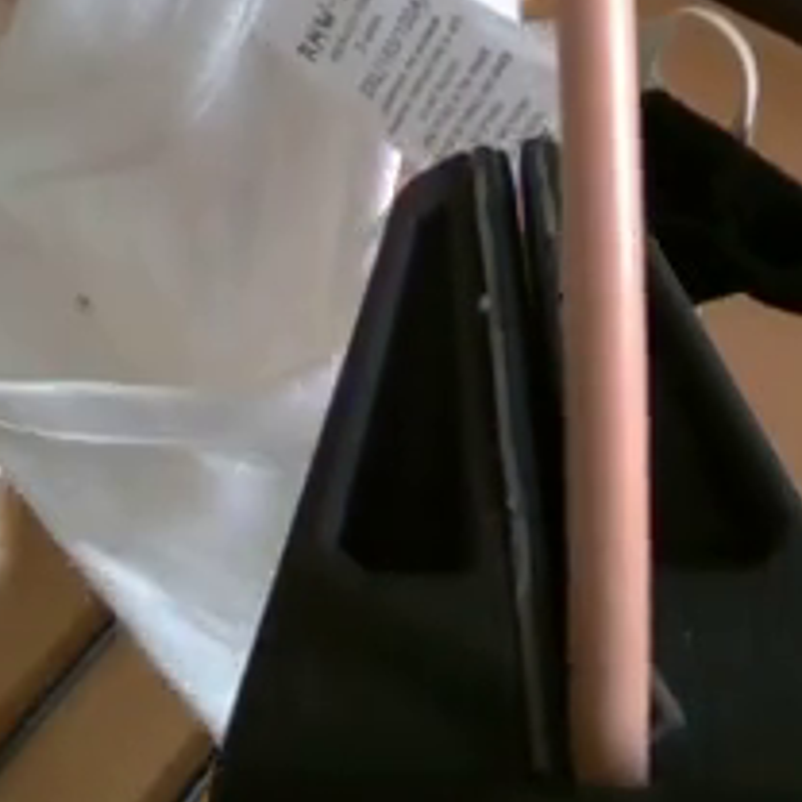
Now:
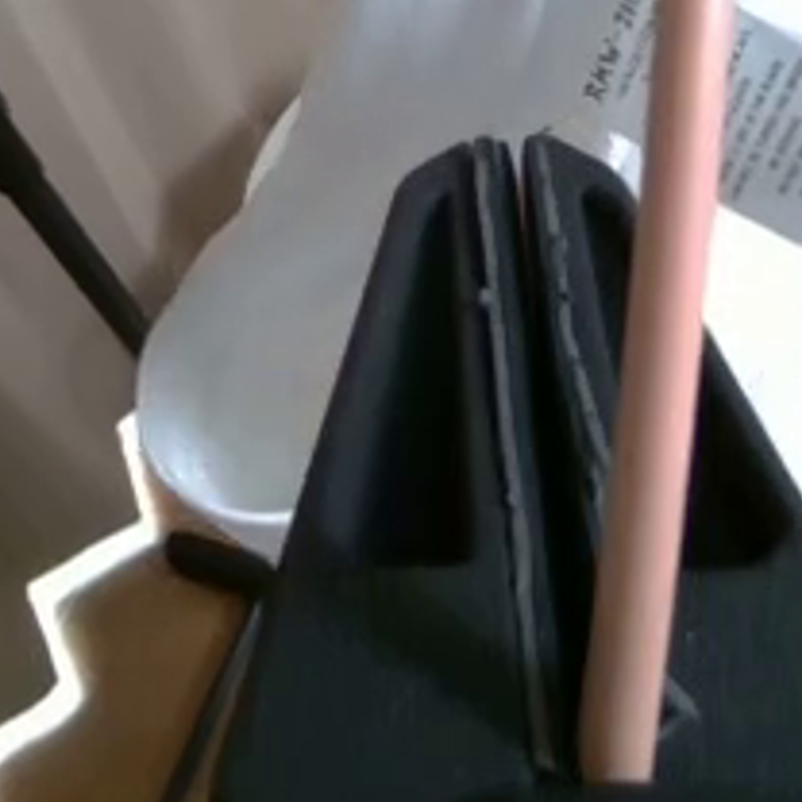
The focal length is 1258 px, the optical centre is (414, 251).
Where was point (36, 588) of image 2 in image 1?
out of view
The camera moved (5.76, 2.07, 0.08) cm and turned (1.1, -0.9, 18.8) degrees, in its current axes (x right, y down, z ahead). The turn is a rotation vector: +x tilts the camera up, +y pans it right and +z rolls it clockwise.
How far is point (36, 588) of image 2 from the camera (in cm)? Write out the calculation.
Same point in image 1: out of view, so can't triangulate
Depth by eye: about 131.4 cm
